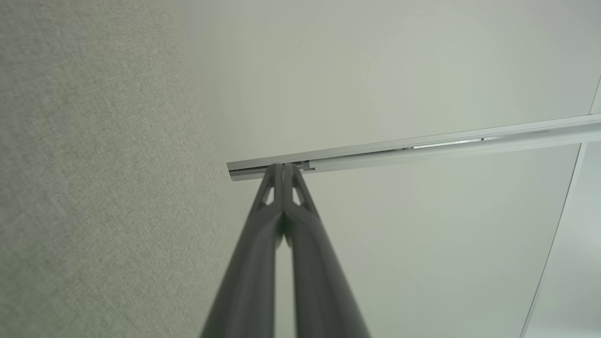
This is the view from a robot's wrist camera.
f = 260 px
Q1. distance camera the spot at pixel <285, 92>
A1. 65.9 cm

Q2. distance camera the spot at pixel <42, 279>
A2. 12.7 cm

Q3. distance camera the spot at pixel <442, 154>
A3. 73.9 cm

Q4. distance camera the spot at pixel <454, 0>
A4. 56.1 cm

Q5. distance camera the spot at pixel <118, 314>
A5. 17.2 cm

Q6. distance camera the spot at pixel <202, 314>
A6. 27.8 cm

